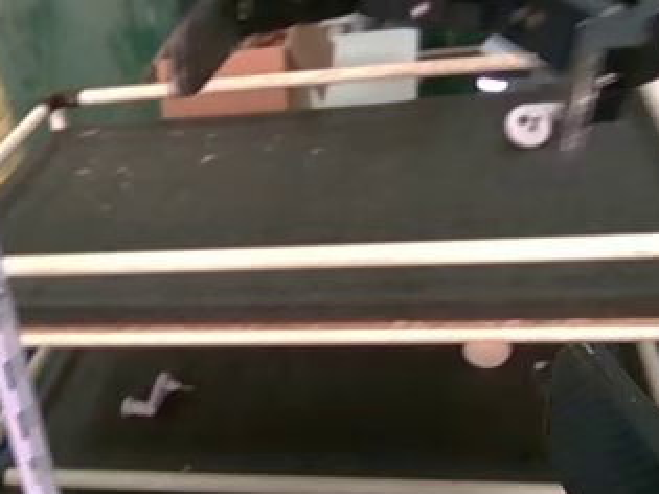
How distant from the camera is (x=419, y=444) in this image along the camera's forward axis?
5.187 ft

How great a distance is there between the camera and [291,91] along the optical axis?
75.96 inches

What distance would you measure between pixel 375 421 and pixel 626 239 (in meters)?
0.621

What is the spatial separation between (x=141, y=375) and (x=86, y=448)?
0.711 feet

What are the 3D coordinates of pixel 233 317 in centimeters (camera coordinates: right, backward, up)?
(-13.1, -121.3, -9.4)

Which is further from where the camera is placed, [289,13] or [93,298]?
[93,298]

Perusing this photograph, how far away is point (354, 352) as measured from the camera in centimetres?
180.8

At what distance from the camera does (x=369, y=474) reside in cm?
151.5

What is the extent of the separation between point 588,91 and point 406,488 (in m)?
1.277

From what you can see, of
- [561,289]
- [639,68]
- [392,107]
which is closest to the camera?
[639,68]

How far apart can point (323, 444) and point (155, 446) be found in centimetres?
29.2

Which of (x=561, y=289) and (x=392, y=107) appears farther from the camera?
(x=392, y=107)

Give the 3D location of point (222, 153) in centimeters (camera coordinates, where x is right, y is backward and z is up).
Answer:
(-19.4, -163.5, 16.5)

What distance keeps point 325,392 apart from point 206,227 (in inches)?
19.33

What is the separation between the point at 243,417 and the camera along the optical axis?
1629 millimetres

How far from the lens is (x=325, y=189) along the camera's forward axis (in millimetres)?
1467

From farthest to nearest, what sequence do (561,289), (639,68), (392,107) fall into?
(392,107), (561,289), (639,68)

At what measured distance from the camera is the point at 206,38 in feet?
0.992

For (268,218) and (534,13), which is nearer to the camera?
(534,13)

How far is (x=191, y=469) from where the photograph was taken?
4.942ft

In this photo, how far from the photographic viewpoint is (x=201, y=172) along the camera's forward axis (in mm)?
1557

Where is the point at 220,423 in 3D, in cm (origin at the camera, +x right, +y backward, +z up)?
(-19.7, -161.0, -31.8)

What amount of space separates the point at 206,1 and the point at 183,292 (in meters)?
0.955
